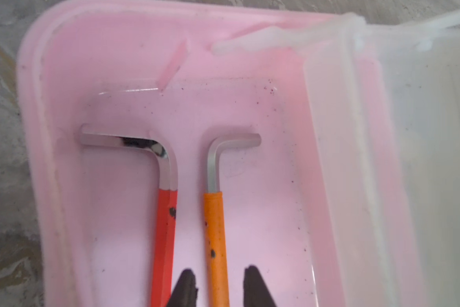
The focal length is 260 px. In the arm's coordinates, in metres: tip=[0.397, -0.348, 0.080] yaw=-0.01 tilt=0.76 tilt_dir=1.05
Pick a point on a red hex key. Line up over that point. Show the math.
Red hex key: at (166, 215)
Spot straight below the gripper: (174, 252)
Gap right in the picture ≈ -0.005 m
Gap up in the picture ≈ 0.018 m
Picture right, in the arm's axes = (cos(yaw), sin(yaw)) = (cos(-0.01), sin(-0.01)) = (1.000, -0.010)
Picture up, in the arm's axes = (-sin(yaw), cos(yaw)) = (0.010, 1.000)
Move = gap right * picture right + gap up * picture up = -0.005 * (1.000, -0.010) + 0.018 * (0.010, 1.000) = (-0.005, 0.018) m
Goal = tip + move = (0.397, -0.348) + (-0.005, 0.018) = (0.392, -0.330) m
Length of the move = sqrt((-0.005)^2 + 0.018^2) = 0.019 m
Lined up already (within 0.02 m)? 0.019 < 0.02, so yes
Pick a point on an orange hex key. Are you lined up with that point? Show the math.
Orange hex key: at (215, 236)
Spot straight below the gripper: (174, 252)
Gap right in the picture ≈ 0.023 m
Gap up in the picture ≈ 0.006 m
Picture right, in the arm's axes = (cos(yaw), sin(yaw)) = (cos(-0.01), sin(-0.01)) = (1.000, -0.010)
Picture up, in the arm's axes = (-sin(yaw), cos(yaw)) = (0.010, 1.000)
Move = gap right * picture right + gap up * picture up = 0.023 * (1.000, -0.010) + 0.006 * (0.010, 1.000) = (0.023, 0.006) m
Goal = tip + move = (0.397, -0.348) + (0.023, 0.006) = (0.420, -0.342) m
Length of the move = sqrt(0.023^2 + 0.006^2) = 0.024 m
Lined up (within 0.02 m)? 0.024 >= 0.02, so no
